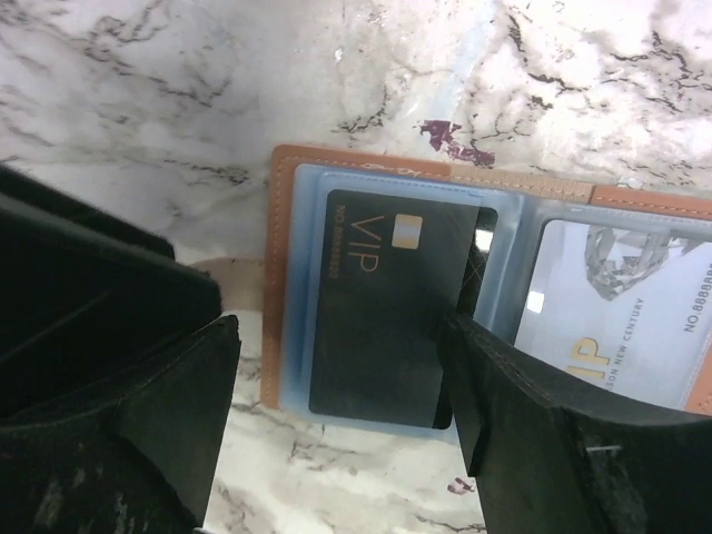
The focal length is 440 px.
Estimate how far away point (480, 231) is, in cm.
13.8
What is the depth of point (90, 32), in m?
0.145
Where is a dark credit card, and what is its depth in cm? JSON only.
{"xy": [398, 255], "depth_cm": 14.2}
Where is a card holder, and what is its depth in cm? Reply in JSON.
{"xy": [592, 275], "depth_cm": 14.0}
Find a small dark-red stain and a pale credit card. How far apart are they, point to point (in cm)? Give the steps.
Small dark-red stain: at (441, 130), depth ~ 13.8 cm
Pale credit card: at (616, 314), depth ~ 14.1 cm
Gap across the image ~ 8.2 cm
Depth gap = 14.1 - 13.8 = 0.3 cm
Total distance = sqrt(gap across the image**2 + depth gap**2) = sqrt(8.2**2 + 0.3**2) = 8.2 cm
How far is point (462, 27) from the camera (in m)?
0.128
